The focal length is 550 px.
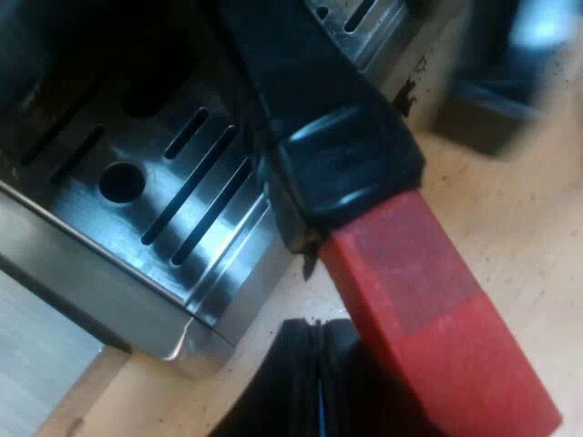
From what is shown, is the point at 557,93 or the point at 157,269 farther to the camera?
the point at 557,93

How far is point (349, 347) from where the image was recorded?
0.10 metres

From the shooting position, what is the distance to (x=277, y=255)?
0.26 metres

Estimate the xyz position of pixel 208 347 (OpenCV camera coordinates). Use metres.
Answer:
(-0.039, 0.050, 0.241)

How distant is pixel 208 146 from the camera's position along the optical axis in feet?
0.82

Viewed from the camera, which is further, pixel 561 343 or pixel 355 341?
pixel 561 343

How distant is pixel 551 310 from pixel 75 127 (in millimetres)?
259

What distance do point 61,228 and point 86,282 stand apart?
26mm

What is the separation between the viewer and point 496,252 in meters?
0.31

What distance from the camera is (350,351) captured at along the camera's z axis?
97mm

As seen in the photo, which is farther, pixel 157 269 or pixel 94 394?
pixel 94 394

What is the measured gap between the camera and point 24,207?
0.23 metres

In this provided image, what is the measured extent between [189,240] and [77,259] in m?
0.05

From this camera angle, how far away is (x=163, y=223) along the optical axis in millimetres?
237

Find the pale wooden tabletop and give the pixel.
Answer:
[520, 228]

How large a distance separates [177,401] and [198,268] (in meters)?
0.08

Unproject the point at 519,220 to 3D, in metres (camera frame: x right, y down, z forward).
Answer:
(0.126, -0.007, 0.316)

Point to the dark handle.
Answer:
(363, 182)

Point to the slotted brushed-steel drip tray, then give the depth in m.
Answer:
(182, 208), 0.239 m

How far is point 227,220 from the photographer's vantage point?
0.24 m
